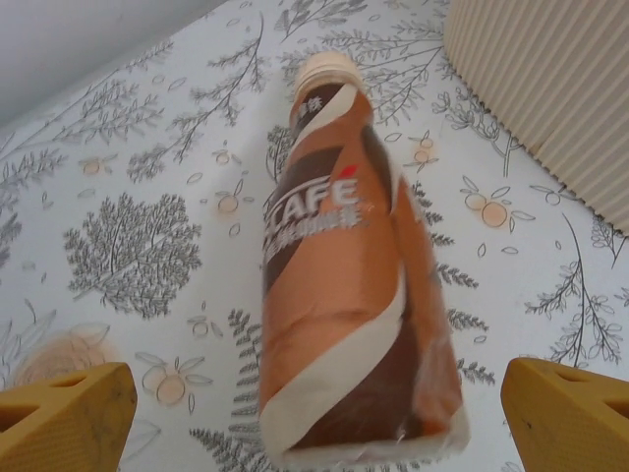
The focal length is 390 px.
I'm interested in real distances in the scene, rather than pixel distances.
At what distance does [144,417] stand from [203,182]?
4.04 inches

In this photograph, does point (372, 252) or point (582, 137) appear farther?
point (582, 137)

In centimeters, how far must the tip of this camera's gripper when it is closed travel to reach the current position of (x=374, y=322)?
2.0

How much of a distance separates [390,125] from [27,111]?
0.711 feet

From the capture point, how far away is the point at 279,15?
23.4 cm

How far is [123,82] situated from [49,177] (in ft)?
0.219

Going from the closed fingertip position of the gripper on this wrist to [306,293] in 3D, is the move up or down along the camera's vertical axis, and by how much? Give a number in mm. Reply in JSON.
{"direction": "up", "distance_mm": 19}

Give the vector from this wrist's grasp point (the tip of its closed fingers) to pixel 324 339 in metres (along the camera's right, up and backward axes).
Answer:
(0.002, 0.009, -0.004)

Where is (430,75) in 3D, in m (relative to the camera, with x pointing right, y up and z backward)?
(0.067, 0.089, -0.212)

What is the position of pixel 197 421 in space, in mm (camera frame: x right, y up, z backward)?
(-42, -68, -142)

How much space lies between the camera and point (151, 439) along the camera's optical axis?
5.50 inches

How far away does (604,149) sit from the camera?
0.152 m

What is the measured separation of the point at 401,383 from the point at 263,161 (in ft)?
0.431

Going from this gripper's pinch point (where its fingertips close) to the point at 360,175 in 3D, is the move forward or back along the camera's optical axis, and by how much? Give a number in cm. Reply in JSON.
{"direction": "forward", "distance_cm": 2.8}

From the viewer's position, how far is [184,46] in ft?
0.734

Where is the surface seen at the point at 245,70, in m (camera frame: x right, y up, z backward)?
(-0.036, 0.093, -0.215)

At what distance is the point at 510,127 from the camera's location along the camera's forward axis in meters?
0.190

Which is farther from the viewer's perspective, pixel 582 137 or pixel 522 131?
pixel 522 131

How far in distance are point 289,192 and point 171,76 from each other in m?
0.130

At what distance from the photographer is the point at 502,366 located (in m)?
0.149

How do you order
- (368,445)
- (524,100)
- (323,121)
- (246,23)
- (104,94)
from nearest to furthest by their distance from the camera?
(368,445), (323,121), (524,100), (104,94), (246,23)

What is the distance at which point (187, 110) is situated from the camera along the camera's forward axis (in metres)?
0.204

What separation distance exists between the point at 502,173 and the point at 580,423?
0.141 m

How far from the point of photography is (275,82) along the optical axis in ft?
0.693

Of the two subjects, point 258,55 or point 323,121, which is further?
point 258,55

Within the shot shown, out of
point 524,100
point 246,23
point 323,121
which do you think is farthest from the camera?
point 246,23

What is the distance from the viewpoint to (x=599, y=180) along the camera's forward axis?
16.2cm
